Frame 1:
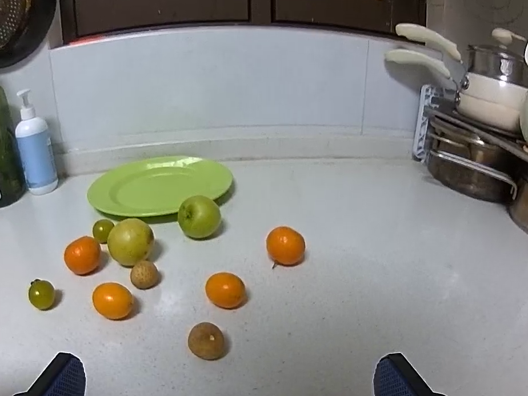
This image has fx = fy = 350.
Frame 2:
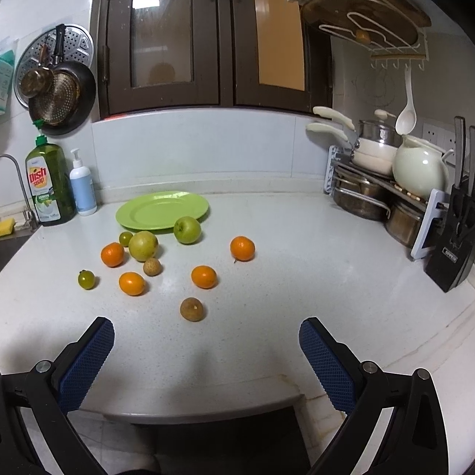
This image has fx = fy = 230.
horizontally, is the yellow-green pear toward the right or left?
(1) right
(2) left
2
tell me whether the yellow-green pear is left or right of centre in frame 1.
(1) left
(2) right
1
